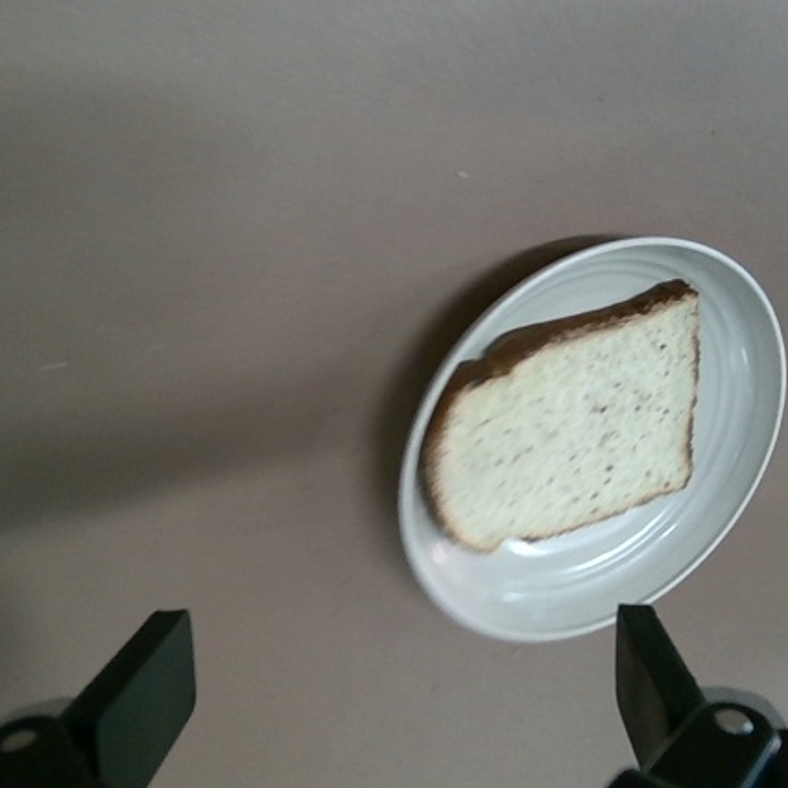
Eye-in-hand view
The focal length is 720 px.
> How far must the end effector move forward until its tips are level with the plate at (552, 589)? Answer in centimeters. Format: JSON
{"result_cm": 18.2}
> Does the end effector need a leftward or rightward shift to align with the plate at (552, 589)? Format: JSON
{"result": "right"}
